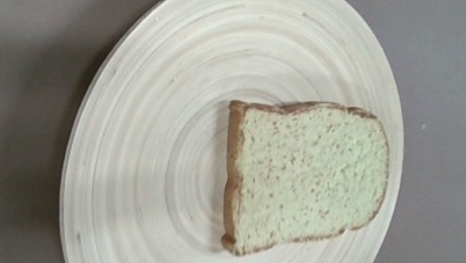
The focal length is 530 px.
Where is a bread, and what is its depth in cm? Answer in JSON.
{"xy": [306, 162], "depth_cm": 41.2}
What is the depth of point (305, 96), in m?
0.42
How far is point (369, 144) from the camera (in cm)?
42.9
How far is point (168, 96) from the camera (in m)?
0.36
